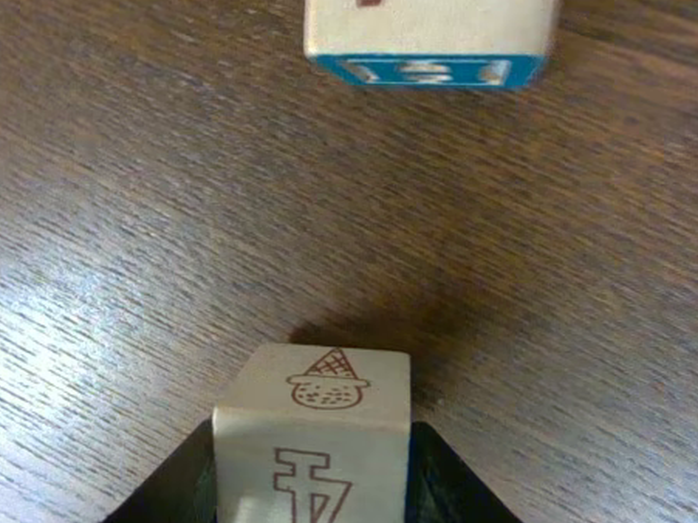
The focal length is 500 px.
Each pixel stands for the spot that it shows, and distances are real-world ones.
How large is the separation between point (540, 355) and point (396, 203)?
0.128 feet

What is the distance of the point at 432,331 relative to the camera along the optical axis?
100mm

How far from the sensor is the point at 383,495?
2.97 inches

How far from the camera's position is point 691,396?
9.2 centimetres

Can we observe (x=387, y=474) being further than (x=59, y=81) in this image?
No

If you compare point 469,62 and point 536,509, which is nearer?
point 469,62

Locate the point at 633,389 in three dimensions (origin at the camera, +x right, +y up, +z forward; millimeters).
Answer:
(51, -23, 94)

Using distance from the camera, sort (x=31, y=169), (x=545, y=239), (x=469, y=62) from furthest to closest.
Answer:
(x=31, y=169) > (x=545, y=239) > (x=469, y=62)

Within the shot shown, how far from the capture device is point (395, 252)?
3.89 inches

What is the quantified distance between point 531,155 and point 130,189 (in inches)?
3.27

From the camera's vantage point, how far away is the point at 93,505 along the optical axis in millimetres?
131

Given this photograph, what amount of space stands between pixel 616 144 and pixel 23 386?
149mm

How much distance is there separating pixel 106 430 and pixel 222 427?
0.069 m

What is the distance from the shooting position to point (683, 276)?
0.290 ft

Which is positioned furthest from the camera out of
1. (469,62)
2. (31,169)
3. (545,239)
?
(31,169)

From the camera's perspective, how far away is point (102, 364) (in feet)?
0.397

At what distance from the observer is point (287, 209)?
0.102 metres

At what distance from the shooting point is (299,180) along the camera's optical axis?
100 millimetres

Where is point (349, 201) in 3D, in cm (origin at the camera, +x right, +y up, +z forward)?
(0.0, 1.2, 9.9)

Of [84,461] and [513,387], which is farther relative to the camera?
[84,461]

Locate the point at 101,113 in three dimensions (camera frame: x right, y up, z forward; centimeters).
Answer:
(-5.5, 3.3, 10.7)

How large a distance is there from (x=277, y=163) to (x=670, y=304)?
0.247 ft
